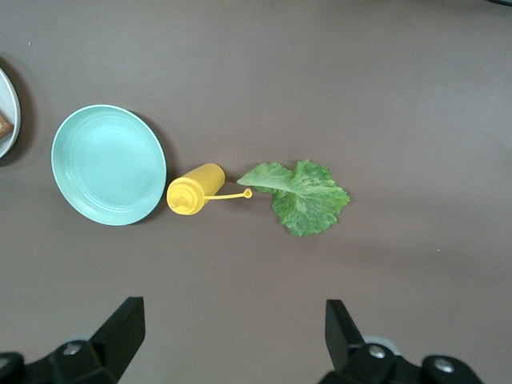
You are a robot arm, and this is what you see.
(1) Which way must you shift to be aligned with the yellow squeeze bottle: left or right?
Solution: The answer is left.
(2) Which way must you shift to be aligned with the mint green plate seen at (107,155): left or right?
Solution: The answer is left.
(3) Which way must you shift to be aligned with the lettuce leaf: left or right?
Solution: The answer is right.
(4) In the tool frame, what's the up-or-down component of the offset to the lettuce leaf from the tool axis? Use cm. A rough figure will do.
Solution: Estimate: 1 cm up.
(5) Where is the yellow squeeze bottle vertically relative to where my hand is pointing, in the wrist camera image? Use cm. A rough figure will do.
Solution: Offset is 4 cm up.
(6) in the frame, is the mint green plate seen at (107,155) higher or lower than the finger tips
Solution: The mint green plate seen at (107,155) is higher in the frame.
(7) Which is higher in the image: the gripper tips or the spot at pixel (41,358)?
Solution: In the image, the gripper tips appear higher than the spot at pixel (41,358).
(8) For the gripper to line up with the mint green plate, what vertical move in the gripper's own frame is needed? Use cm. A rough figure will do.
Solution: Should be 8 cm up.
